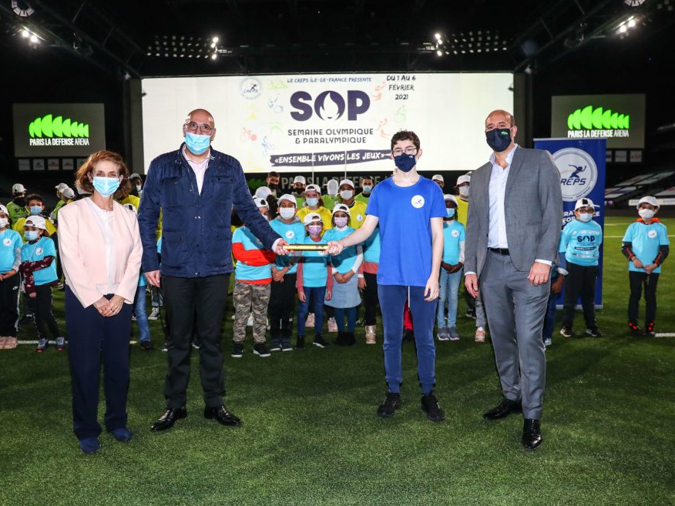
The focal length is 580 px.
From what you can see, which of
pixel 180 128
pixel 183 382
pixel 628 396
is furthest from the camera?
pixel 180 128

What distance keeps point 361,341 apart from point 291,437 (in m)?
3.25

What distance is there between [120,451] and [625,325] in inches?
274

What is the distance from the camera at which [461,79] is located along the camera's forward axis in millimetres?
17470

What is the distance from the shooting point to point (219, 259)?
4226 millimetres

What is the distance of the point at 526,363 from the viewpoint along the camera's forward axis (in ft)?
13.2

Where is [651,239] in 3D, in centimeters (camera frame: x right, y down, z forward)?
(396, -18, 754)

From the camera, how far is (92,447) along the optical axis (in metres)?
3.84

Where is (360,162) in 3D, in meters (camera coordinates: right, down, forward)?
(0.67, -2.69, 17.50)

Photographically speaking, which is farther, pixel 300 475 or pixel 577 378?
pixel 577 378

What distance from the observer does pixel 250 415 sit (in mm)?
4599

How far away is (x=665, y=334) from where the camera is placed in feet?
24.8

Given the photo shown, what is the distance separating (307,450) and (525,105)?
53.1ft

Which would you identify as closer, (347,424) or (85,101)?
(347,424)

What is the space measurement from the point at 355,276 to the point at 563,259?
2879mm

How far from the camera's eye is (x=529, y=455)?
3820 mm

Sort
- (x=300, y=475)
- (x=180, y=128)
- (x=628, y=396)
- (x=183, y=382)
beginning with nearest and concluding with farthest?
1. (x=300, y=475)
2. (x=183, y=382)
3. (x=628, y=396)
4. (x=180, y=128)

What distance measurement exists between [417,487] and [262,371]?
2.88 m

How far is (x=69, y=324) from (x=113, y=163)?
3.69ft

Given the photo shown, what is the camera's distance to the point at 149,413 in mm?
4667

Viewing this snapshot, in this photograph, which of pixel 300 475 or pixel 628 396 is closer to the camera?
pixel 300 475

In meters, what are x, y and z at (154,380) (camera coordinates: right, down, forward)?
(-1.78, 1.24, 5.63)

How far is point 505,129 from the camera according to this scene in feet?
13.5
